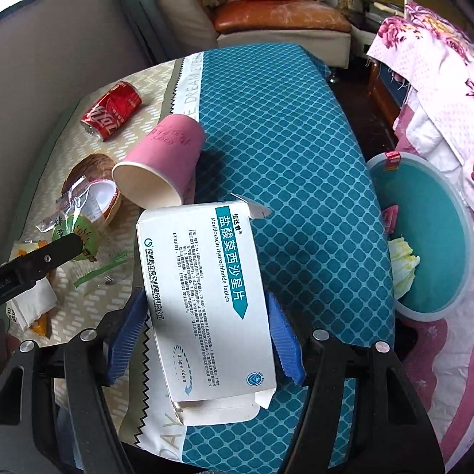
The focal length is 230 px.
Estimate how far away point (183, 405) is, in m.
0.111
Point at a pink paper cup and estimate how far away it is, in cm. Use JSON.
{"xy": [160, 166], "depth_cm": 16.4}
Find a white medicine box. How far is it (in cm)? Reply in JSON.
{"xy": [206, 292], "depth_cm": 10.8}
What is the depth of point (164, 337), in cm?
10.7
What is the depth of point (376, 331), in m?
0.128
